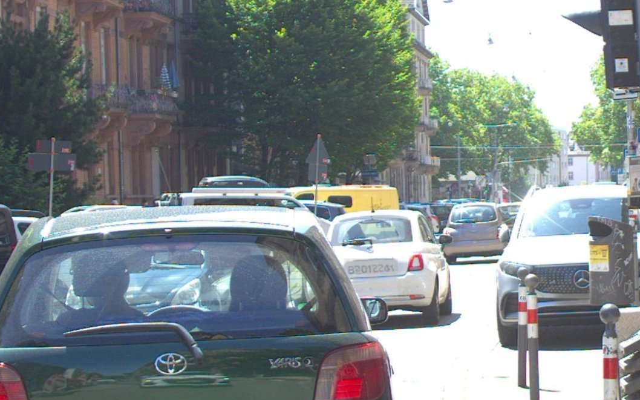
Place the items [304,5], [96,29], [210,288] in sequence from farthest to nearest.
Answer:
[304,5] → [96,29] → [210,288]

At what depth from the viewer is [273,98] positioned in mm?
78786

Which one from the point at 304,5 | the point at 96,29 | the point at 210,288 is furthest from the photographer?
the point at 304,5

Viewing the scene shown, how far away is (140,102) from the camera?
7529cm

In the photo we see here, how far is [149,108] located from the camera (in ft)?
254

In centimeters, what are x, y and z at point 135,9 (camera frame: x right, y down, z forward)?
(-669, -685, 7585)

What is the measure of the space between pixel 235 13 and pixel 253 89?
10.5 ft

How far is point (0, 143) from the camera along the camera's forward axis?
51.3 m

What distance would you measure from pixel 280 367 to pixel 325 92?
72.9 m

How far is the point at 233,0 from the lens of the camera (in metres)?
79.1

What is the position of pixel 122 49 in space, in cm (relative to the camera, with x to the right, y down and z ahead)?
(-740, -561, 7824)

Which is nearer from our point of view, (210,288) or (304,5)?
(210,288)

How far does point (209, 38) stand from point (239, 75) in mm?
1945

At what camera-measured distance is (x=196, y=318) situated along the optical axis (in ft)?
26.1

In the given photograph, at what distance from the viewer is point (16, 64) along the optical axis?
5174 cm

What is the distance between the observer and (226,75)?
7975 cm

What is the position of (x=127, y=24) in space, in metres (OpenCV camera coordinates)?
(-6.88, -6.26, 74.88)

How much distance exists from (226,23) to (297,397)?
238ft

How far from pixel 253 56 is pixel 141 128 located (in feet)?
16.8

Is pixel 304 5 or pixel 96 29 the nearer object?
pixel 96 29

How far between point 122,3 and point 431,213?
26583 millimetres

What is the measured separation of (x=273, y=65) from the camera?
258 ft
